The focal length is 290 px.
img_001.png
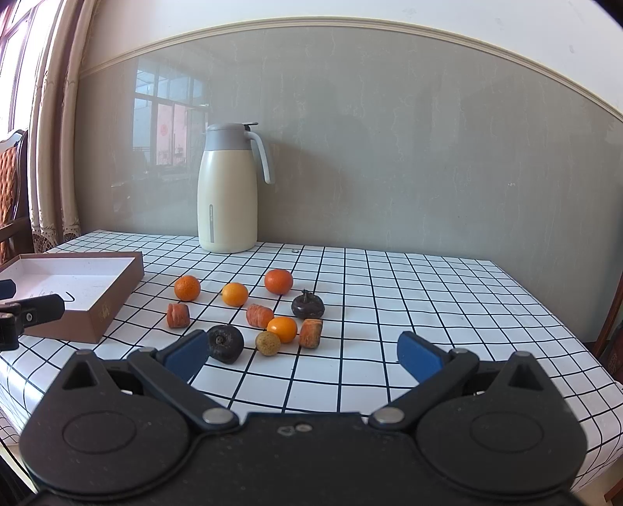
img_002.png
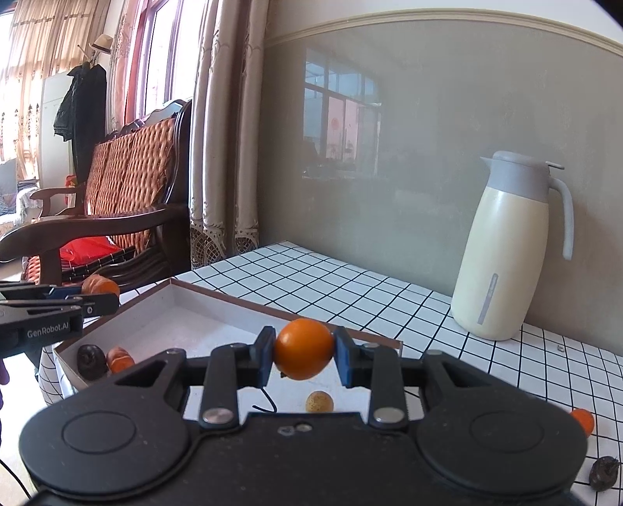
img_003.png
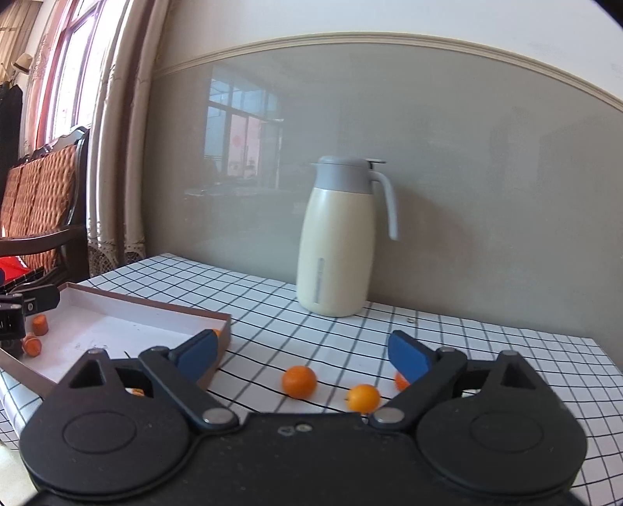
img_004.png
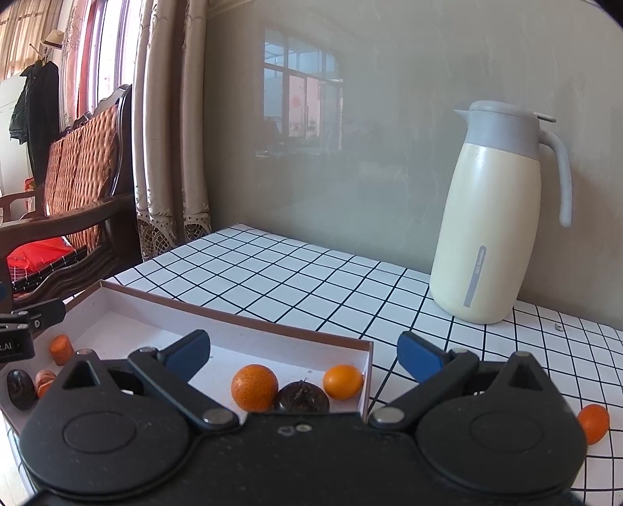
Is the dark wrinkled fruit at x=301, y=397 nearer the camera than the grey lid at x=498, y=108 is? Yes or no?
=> yes
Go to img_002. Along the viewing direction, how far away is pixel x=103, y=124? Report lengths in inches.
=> 63.2
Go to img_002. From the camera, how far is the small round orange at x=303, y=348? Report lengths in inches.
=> 4.9
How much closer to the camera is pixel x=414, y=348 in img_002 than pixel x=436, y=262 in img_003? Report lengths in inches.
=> 7.0
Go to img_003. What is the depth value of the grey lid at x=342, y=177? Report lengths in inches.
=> 17.9
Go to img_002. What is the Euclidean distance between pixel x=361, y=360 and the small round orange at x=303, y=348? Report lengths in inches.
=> 1.3
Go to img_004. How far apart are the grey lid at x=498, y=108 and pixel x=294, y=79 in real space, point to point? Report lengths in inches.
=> 15.1
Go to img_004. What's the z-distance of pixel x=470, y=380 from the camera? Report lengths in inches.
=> 3.0
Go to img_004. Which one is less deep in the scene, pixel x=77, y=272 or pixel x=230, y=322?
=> pixel x=230, y=322
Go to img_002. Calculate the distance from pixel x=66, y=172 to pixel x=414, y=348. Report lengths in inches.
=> 109.9
